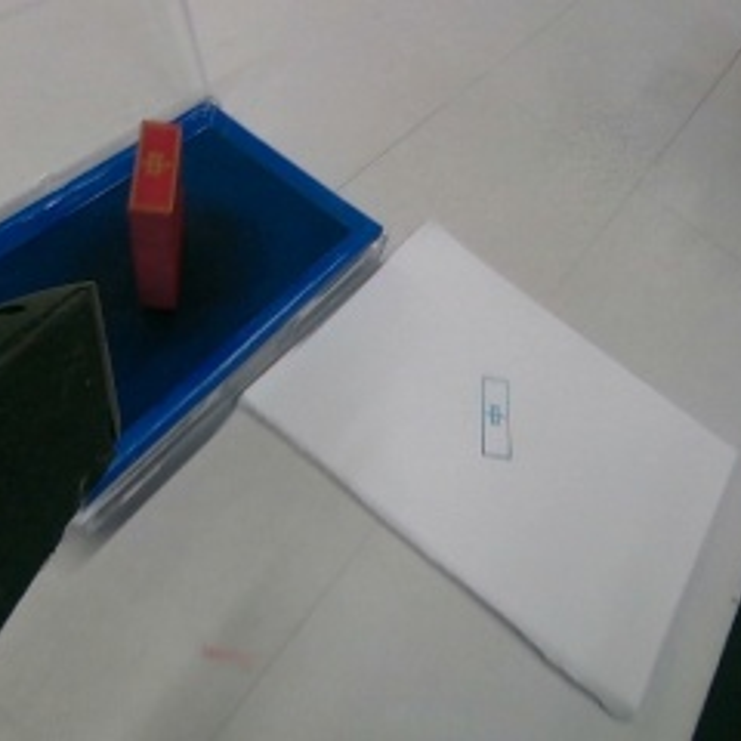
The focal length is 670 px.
**Question:** Let's figure out how wide the red block seen at (155, 214) is.
**Answer:** 0.5 inches.

**Question:** Which of the red block seen at (155, 214) and the blue tray seen at (353, 233) is the camera farther from?
Options: the blue tray | the red block
**Answer:** the blue tray

**Question:** How much does the red block seen at (155, 214) measure along its longest side?
Options: 0.7 inches | 0.4 inches | 2.0 inches | 1.2 inches
**Answer:** 2.0 inches

